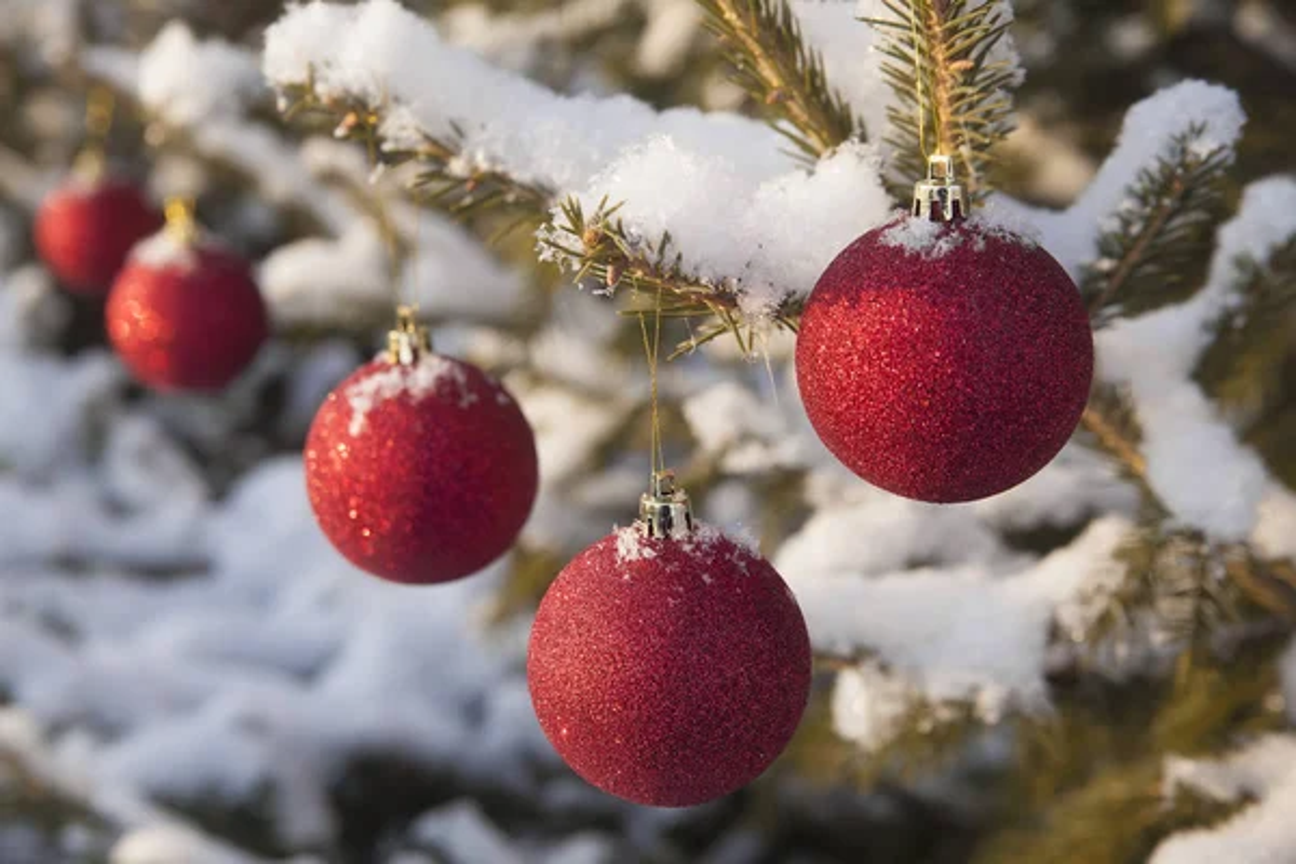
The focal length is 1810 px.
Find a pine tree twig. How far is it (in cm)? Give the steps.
Position in the image: (430, 158)
Endpoints: (284, 93), (545, 217)
Size in the image = sqrt((545 - 284)^2 + (217 - 93)^2) = 289 px
Real size ≈ 6.7 cm
Distance = focal length * real size / size in the image = 1810 * 6.7 / 289 = 42.0 cm
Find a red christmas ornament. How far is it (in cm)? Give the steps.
Position in the image: (945, 353)
Endpoints: (919, 184), (988, 495)
Size in the image = sqrt((988 - 919)^2 + (495 - 184)^2) = 319 px
Real size ≈ 6.0 cm
Distance = focal length * real size / size in the image = 1810 * 6.0 / 319 = 34.0 cm
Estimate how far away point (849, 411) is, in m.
0.343
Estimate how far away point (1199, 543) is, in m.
0.448
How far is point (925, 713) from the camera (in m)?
0.474
